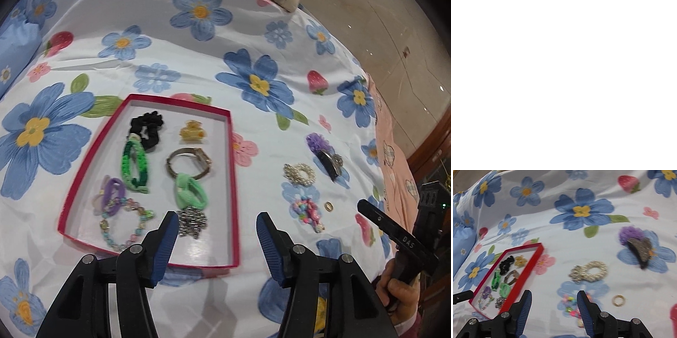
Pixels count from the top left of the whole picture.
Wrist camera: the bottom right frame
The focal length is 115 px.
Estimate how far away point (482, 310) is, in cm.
30.0
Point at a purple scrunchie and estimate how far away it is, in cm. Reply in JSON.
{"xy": [628, 233], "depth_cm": 26.5}
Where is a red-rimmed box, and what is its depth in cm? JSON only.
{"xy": [523, 271], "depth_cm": 30.9}
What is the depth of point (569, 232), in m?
0.395
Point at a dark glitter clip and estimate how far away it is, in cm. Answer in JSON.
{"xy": [641, 250], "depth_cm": 20.6}
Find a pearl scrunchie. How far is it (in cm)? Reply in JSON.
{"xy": [589, 274], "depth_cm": 25.2}
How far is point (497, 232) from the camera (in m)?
0.627
